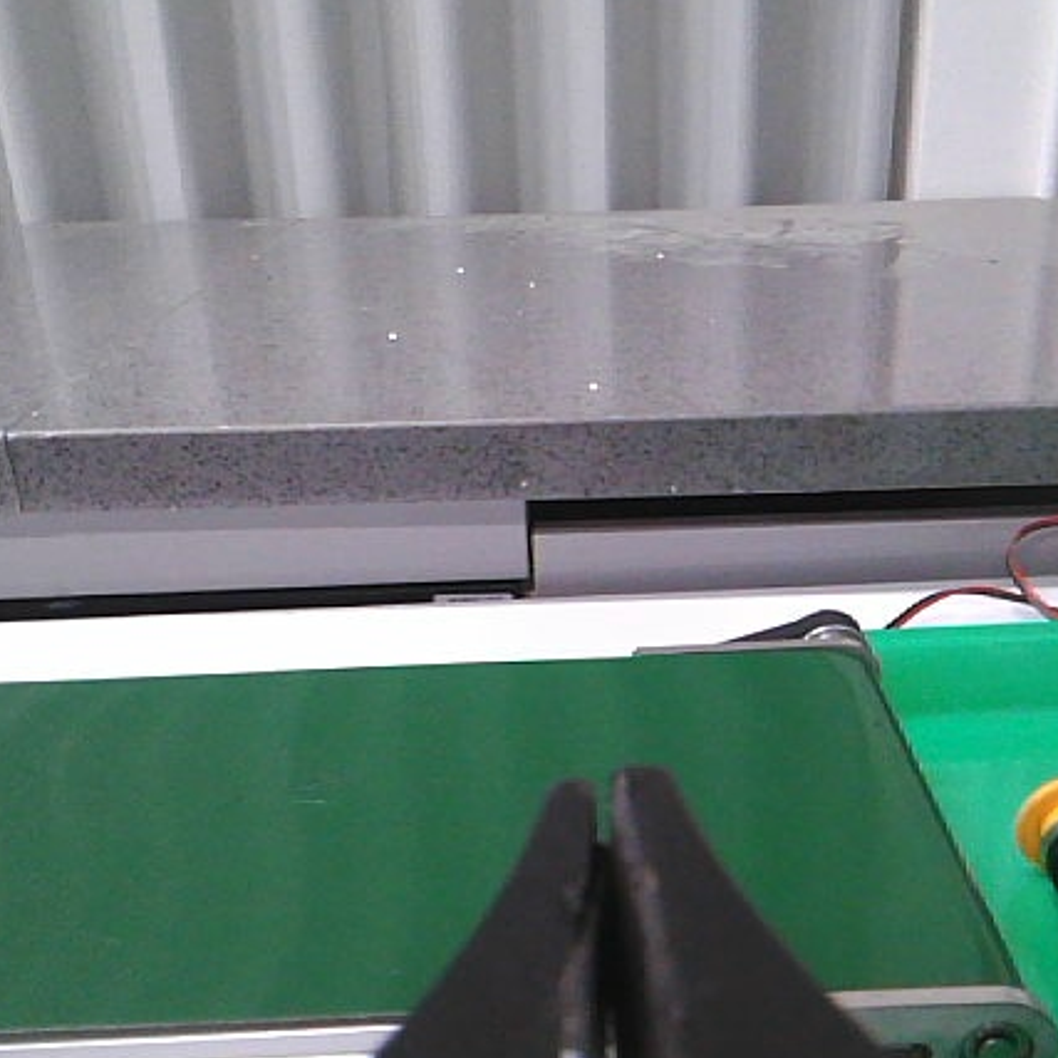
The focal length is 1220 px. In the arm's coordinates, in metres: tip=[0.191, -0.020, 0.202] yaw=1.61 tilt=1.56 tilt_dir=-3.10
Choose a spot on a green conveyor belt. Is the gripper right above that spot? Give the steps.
Green conveyor belt: pixel (333, 841)
Where the gripper would land: below the image
Gap right in the image ≈ -0.076 m
Gap up in the image ≈ 0.170 m
Image right, in the arm's axes = (cos(yaw), sin(yaw)) = (cos(1.61), sin(1.61)) = (-0.039, 0.999)
Image up, in the arm's axes = (-sin(yaw), cos(yaw)) = (-0.999, -0.039)
Move = gap right × image right + gap up × image up = -0.076 × (-0.039, 0.999) + 0.170 × (-0.999, -0.039) = (-0.167, -0.083) m
Target = tip + move = (0.191, -0.020) + (-0.167, -0.083) = (0.024, -0.103) m
Distance to move = √((-0.167)² + (-0.083)²) = 0.186 m
Lined up (within 0.02 m)? 0.186 ≥ 0.02, so no
